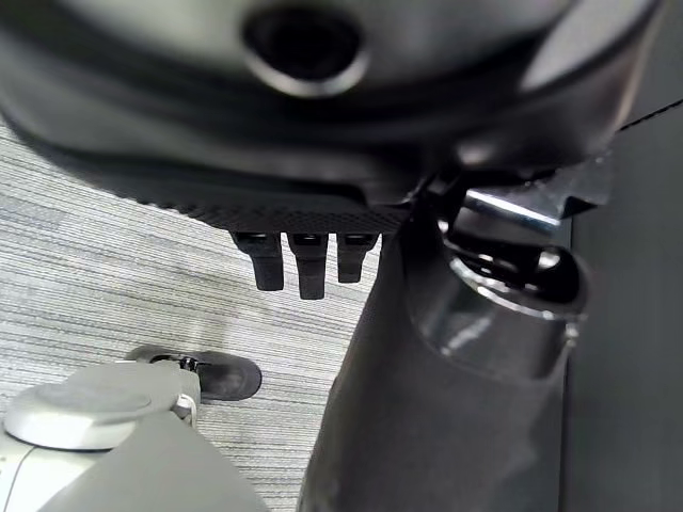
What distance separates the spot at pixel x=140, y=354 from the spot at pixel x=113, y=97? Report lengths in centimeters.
Around 56.0 cm.
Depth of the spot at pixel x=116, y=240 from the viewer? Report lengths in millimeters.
Estimated at 510 mm.
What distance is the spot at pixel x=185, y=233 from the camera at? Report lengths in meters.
About 0.548 m.
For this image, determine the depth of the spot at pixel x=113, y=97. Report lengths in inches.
1.9 in or so.
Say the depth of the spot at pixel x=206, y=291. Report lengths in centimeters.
54.9 cm, roughly.
